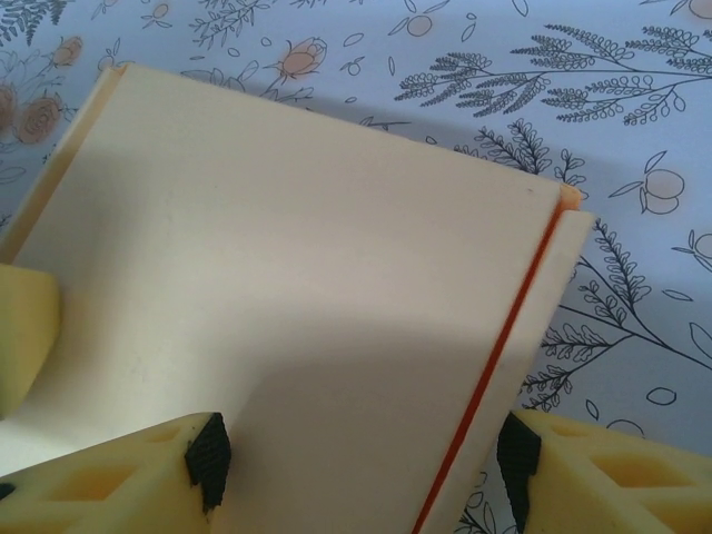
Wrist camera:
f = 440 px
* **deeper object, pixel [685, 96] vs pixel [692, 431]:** pixel [685, 96]
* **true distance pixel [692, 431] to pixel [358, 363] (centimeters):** 8.2
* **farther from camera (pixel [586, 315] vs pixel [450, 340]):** pixel [586, 315]
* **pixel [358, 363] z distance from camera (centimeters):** 10.0
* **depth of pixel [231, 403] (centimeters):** 10.5
